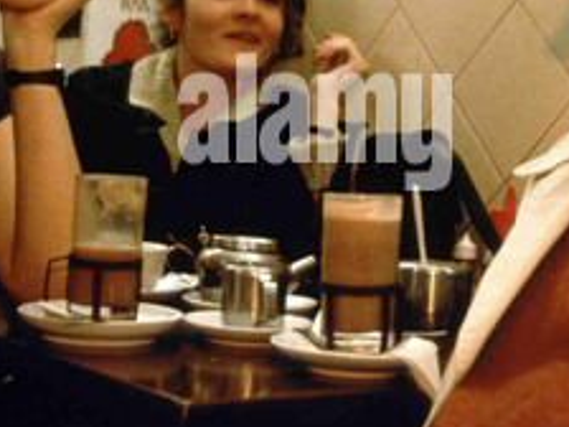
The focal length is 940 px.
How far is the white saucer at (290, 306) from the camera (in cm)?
146.8
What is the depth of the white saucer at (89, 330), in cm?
117.0
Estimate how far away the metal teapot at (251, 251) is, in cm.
144.2
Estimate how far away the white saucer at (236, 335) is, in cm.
122.8
